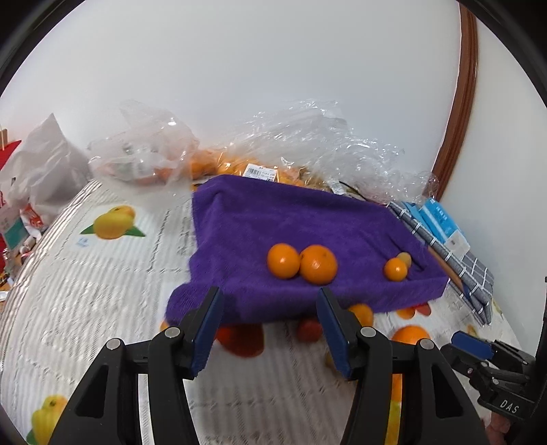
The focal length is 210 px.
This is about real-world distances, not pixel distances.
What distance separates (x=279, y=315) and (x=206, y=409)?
91 millimetres

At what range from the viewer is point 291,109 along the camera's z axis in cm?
40.3

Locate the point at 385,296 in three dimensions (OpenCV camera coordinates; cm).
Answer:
(11.9, 6.1, 18.8)

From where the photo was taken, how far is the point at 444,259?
0.288 metres

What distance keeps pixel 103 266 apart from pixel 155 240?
0.222 feet

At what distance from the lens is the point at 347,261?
259mm

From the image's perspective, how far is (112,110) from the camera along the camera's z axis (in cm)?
30.5

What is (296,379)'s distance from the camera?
5.18 inches

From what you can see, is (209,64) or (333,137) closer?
(209,64)

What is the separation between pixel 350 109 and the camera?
0.424m

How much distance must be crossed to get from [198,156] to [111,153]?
21.2 cm

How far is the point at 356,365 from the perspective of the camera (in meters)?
0.060

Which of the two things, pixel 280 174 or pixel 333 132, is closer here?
pixel 280 174

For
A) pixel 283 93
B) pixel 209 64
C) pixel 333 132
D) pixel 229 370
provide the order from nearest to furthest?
1. pixel 229 370
2. pixel 209 64
3. pixel 283 93
4. pixel 333 132

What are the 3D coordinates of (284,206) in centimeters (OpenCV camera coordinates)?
(2.3, -4.8, 32.8)

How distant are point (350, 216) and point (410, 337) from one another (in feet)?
0.852

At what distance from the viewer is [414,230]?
0.342 metres

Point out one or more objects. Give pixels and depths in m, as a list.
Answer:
- yellowish fruit [404, 257]: 0.259 m
- white printed mat [103, 291]: 0.140 m
- purple towel [274, 219]: 0.293 m
